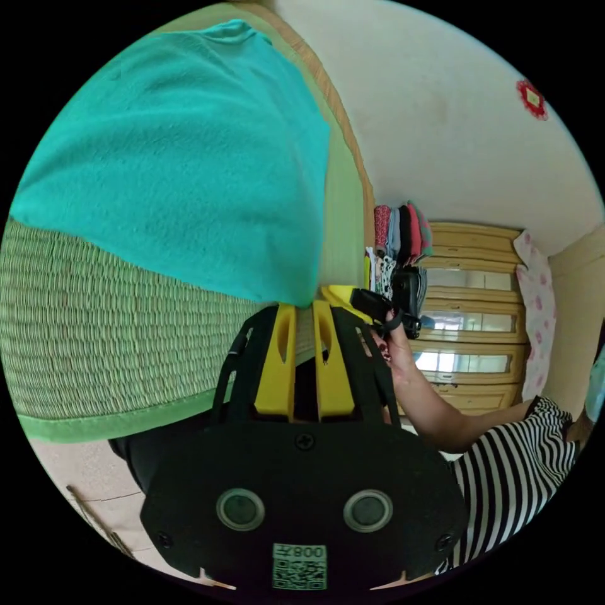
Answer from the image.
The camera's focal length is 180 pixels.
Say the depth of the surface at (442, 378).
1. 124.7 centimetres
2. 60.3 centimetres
1. 124.7 centimetres
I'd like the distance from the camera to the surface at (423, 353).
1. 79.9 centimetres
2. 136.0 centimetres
2. 136.0 centimetres
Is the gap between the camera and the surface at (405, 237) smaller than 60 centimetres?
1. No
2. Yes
1. No
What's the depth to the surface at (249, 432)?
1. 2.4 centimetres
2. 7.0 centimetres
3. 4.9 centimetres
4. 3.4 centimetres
3. 4.9 centimetres
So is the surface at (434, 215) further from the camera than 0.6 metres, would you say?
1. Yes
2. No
1. Yes
